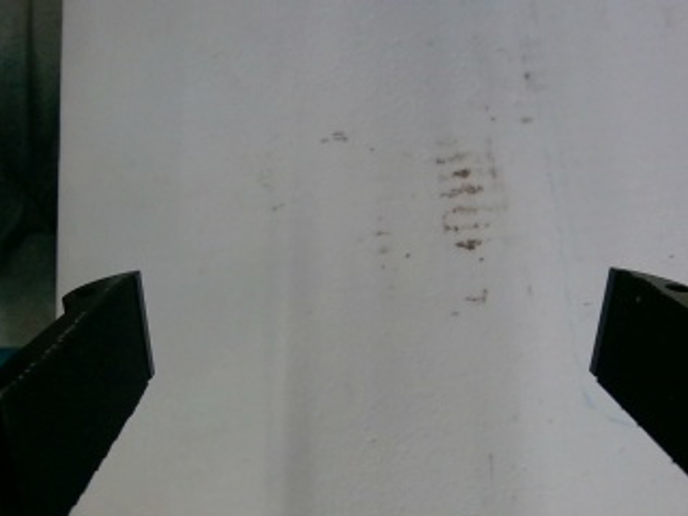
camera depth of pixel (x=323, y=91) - 11 inches
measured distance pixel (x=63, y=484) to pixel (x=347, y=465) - 8 inches
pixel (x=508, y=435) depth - 11 inches
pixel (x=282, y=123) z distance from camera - 11 inches
